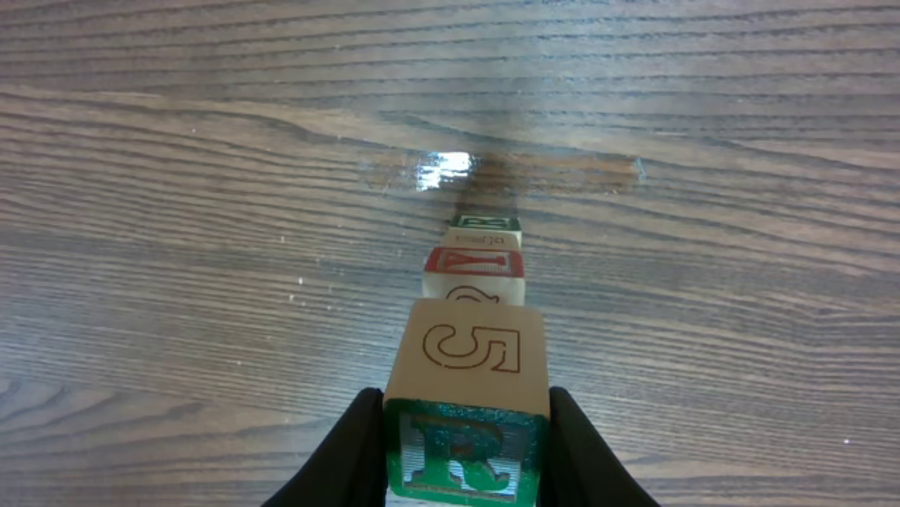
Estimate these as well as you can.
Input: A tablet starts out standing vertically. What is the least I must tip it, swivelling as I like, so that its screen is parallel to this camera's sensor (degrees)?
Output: 74
